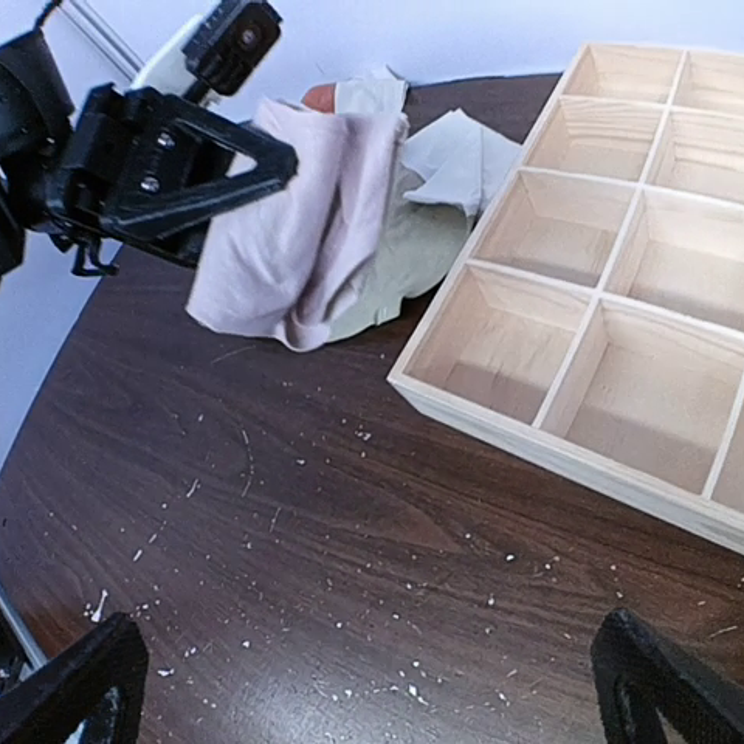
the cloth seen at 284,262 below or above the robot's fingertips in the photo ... above
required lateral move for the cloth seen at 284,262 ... left
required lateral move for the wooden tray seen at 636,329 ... right
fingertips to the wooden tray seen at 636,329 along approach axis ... 7.1 in
